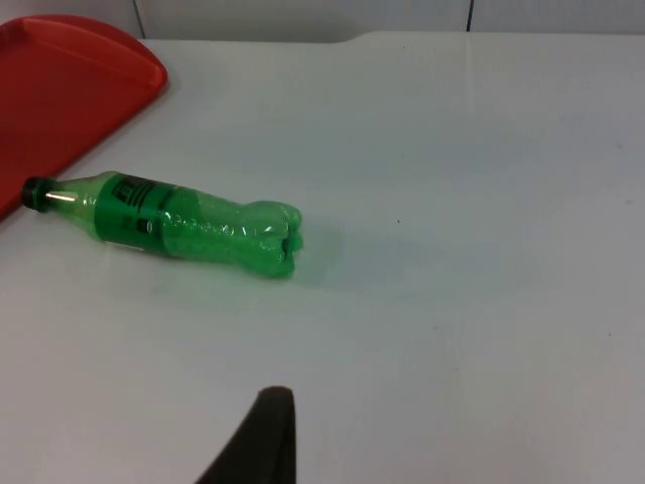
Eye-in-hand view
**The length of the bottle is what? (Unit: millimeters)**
roughly 236 millimetres

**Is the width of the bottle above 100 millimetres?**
nope

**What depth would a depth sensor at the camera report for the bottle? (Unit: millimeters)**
roughly 467 millimetres

